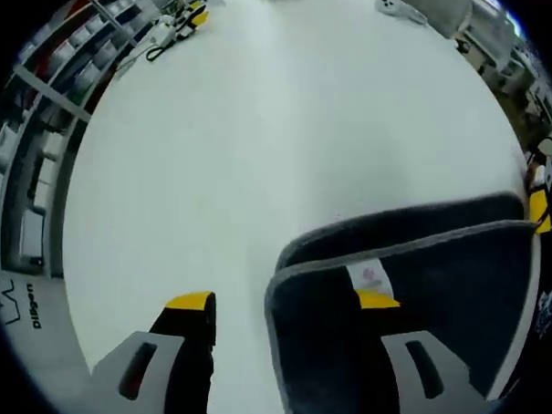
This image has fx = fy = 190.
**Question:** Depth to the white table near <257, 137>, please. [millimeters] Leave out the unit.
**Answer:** 201

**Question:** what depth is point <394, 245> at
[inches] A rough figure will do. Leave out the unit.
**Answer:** 5

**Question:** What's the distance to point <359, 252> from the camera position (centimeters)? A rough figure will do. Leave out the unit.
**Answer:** 14

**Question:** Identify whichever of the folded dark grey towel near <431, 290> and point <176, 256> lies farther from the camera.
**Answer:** point <176, 256>

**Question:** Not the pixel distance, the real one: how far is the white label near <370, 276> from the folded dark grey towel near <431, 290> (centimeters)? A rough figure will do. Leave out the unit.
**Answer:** 7

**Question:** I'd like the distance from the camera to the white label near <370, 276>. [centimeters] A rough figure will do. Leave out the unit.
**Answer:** 13

